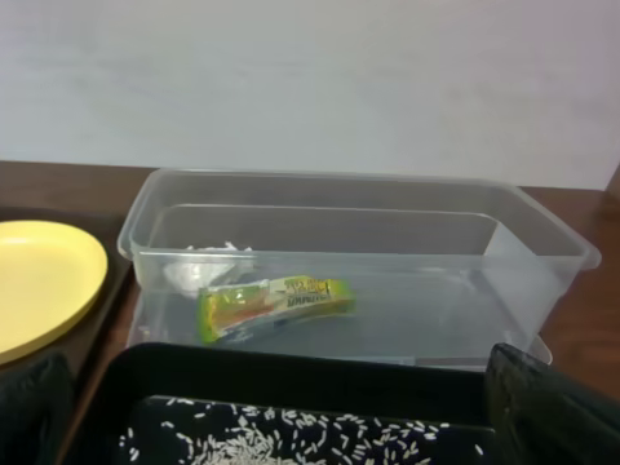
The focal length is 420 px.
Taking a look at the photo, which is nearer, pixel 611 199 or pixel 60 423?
pixel 60 423

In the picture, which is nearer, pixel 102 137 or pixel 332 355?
pixel 332 355

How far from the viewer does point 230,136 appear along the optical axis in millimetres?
577

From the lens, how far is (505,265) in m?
0.299

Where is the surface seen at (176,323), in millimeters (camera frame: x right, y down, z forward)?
(-102, 69, 310)

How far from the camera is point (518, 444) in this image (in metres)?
0.088

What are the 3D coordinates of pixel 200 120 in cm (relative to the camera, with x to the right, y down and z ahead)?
(-15.0, -15.3, 56.1)

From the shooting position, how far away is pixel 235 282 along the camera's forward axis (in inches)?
11.93

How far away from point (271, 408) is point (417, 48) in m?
0.471

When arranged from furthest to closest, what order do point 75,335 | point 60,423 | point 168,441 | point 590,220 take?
point 590,220 > point 75,335 > point 168,441 > point 60,423

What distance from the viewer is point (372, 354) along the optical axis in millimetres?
316

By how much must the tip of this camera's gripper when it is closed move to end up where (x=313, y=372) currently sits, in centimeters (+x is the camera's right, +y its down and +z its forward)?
(1.1, 5.4, 17.1)

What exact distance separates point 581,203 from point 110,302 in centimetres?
63.6

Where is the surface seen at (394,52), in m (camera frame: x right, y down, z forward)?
(0.107, -0.230, 0.544)

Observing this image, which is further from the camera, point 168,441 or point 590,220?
point 590,220

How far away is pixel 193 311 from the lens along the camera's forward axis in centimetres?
30.9

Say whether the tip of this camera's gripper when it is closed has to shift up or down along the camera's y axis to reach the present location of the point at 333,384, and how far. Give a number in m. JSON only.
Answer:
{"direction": "down", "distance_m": 0.062}

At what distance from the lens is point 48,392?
82 millimetres

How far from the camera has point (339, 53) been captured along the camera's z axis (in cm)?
53.7

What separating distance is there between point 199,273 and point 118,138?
0.382 meters

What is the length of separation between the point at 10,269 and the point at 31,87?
29.0 centimetres

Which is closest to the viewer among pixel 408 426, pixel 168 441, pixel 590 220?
pixel 168 441

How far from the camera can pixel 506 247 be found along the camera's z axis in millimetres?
376

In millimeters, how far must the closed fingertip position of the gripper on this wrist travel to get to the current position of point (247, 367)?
179

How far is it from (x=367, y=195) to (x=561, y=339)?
20.2 centimetres

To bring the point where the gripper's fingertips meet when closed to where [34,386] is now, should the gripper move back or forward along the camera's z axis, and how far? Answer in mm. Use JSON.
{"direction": "back", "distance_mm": 18}

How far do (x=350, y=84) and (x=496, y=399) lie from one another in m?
0.519
